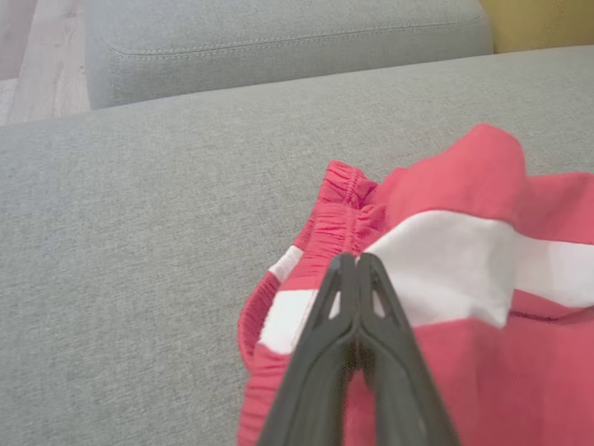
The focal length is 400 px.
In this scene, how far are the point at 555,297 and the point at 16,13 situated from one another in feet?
5.210

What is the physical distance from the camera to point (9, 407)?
188mm

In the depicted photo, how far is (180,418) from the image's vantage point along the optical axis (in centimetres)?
18.0

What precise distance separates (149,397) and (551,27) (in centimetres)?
66.6

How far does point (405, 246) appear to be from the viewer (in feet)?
0.384

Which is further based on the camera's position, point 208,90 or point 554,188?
point 208,90

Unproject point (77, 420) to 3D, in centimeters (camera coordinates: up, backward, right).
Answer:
(-8.5, -18.3, -9.4)

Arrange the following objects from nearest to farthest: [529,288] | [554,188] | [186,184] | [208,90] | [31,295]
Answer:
1. [529,288]
2. [554,188]
3. [31,295]
4. [186,184]
5. [208,90]

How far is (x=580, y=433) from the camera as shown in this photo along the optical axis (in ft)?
0.441

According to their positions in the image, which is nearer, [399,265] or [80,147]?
[399,265]

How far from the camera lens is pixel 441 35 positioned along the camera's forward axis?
0.539 metres

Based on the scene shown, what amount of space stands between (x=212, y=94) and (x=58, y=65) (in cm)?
93.5

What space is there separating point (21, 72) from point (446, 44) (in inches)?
40.59

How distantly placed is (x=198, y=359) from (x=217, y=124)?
19.1cm

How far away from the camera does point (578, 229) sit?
0.190 m

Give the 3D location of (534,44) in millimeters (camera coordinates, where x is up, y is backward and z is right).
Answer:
(272, -565, 357)

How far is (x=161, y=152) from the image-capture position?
0.299 metres

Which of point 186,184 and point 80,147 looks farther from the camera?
point 80,147

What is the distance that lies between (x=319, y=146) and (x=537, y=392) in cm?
20.5

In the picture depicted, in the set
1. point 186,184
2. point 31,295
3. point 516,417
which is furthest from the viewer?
point 186,184

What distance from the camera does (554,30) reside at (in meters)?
0.539

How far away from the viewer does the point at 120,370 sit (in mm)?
195

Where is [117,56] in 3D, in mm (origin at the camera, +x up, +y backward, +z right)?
(187, -482, -200)
